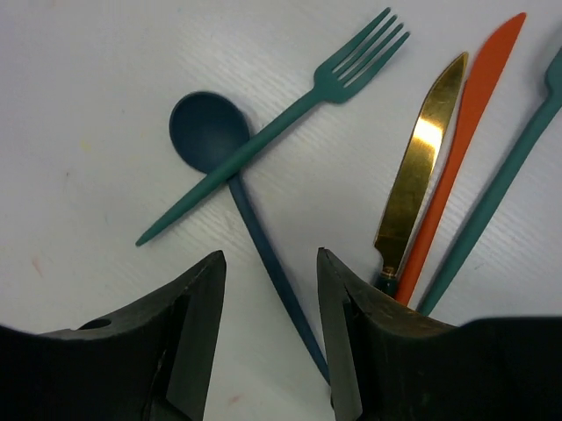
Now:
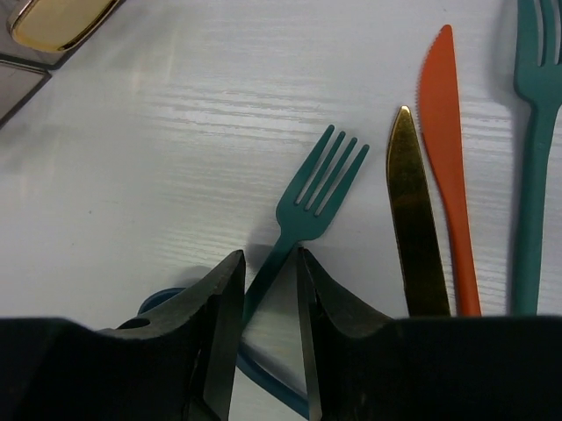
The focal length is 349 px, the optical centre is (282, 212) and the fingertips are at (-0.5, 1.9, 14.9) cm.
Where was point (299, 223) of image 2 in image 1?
[329, 86]
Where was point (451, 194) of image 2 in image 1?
[461, 134]
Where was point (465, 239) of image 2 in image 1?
[453, 172]
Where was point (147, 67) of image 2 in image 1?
out of view
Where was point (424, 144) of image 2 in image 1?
[463, 89]
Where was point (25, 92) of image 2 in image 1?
out of view
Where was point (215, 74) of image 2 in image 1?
out of view
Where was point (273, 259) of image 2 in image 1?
[295, 106]
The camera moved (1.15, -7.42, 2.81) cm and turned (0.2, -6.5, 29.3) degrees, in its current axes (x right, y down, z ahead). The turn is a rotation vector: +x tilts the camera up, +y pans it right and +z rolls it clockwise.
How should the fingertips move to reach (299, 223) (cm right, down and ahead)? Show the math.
Same point in image 1: (329, 86)
Lens distortion: small
Corrected for the turn = (329, 86) rotated by (-0.2, 6.5, -29.3) degrees = (299, 69)
Disparity in y = 69 − 223 = -154 px
Pixels from centre = 69 − 212 = -143 px
Depth = (focal length × move down − pixels from centre × move ahead) ÷ disparity = (349 × (-7.42) − (-143) × 2.81) ÷ (-154) = (-2589.58 − (-401.83)) ÷ (-154) = -2187.75 ÷ (-154) = 14.2 cm
Right of the camera = (x − centre x) × depth ÷ focal length = (299 − 282) × 14.2 ÷ 349 = 0.7 cm
Down from the camera = (y − centre y) × depth ÷ focal length = (223 − 212) × 14.2 ÷ 349 = 0.4 cm
From the fingertips = (right, down, depth) − fingertips = (0.7, 0.4, 14.2) − (-0.5, 1.9, 14.9) = (1.2, -1.5, -0.7) cm
Is that point where the fingertips would close? maybe
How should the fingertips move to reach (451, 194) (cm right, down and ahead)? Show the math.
Same point in image 1: (461, 134)
Lens distortion: small
Corrected for the turn = (461, 134) rotated by (-0.2, 6.5, -29.3) degrees = (446, 38)
Disparity in y = 38 − 194 = -156 px
Pixels from centre = 38 − 212 = -174 px
Depth = (focal length × move down − pixels from centre × move ahead) ÷ disparity = (349 × (-7.42) − (-174) × 2.81) ÷ (-156) = (-2589.58 − (-488.94)) ÷ (-156) = -2100.64 ÷ (-156) = 13.5 cm
Right of the camera = (x − centre x) × depth ÷ focal length = (451 − 282) × 13.5 ÷ 349 = 6.5 cm
Down from the camera = (y − centre y) × depth ÷ focal length = (194 − 212) × 13.5 ÷ 349 = -0.7 cm
From the fingertips = (right, down, depth) − fingertips = (6.5, -0.7, 13.5) − (-0.5, 1.9, 14.9) = (7.0, -2.6, -1.4) cm
Is that point where the fingertips would close? no
